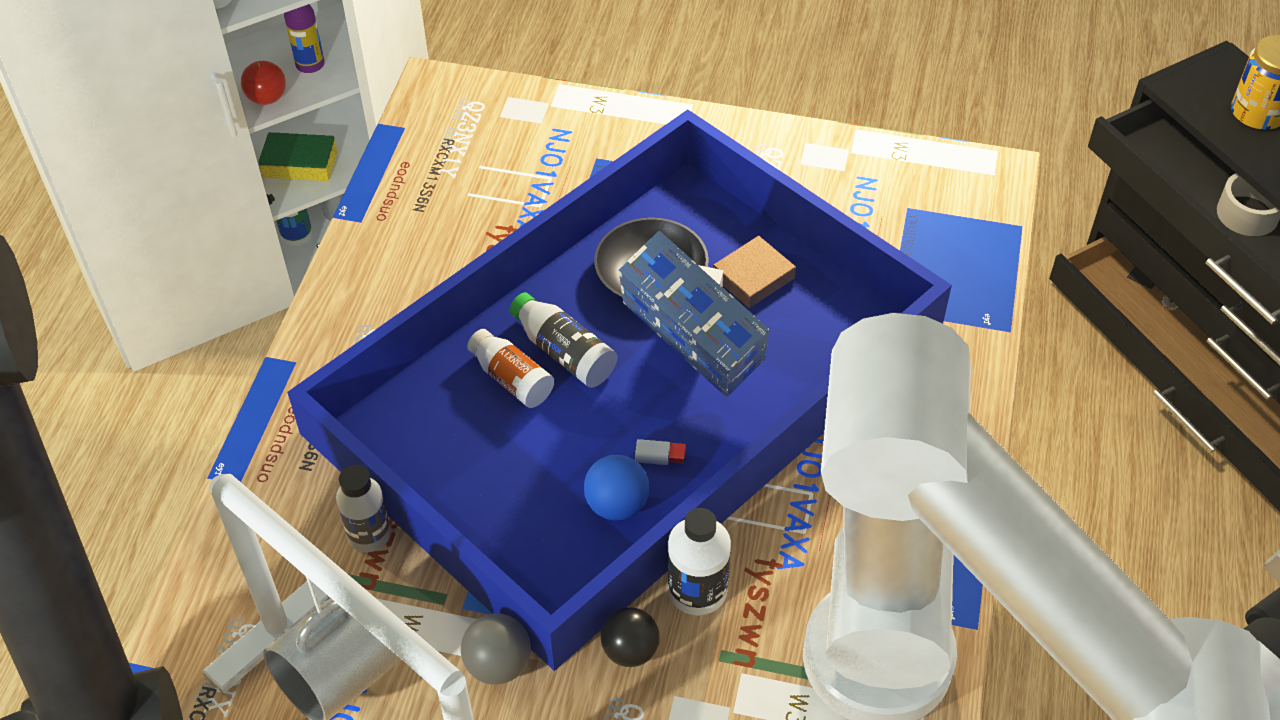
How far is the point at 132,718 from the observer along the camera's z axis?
131.7cm

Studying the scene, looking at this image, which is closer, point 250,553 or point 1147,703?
point 1147,703

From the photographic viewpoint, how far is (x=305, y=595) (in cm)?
156.2

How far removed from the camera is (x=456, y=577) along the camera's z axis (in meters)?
1.580

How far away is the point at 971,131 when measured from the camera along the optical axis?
3.018 m

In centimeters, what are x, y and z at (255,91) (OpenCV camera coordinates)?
(-59.4, -41.5, 244.0)

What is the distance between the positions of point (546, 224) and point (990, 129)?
1.481 m

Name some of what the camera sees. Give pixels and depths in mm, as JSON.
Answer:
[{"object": "bottle", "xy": [362, 509], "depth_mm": 1549}]

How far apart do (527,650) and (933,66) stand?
1978 millimetres

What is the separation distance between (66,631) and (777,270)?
0.891 metres

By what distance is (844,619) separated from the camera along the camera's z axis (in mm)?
1391

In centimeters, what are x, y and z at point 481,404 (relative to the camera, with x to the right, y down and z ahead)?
(-17.2, 4.8, 171.8)

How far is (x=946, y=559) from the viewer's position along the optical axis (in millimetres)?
1432

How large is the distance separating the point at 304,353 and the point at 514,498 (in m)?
0.314

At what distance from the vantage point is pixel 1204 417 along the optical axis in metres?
2.534

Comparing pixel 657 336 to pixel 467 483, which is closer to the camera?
pixel 467 483

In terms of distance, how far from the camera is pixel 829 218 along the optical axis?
5.887 feet

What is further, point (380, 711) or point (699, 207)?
point (699, 207)
